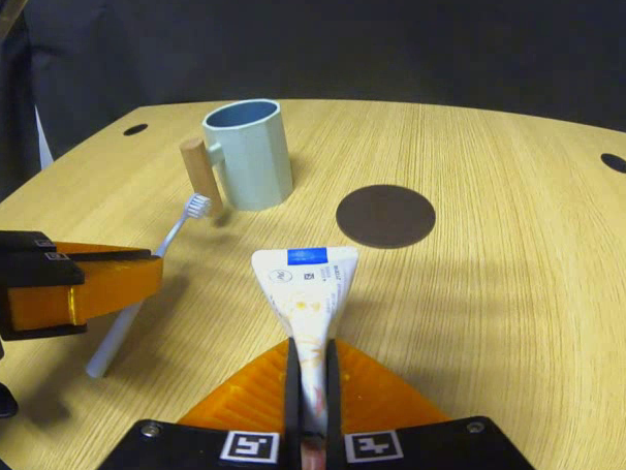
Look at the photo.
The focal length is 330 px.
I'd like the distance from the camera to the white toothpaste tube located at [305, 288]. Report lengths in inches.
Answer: approx. 5.9in
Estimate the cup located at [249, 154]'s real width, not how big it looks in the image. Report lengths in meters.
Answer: approx. 0.101m
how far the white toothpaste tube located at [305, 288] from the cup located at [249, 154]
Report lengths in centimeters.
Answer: approx. 20.2cm
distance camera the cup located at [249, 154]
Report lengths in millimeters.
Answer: approx. 315mm
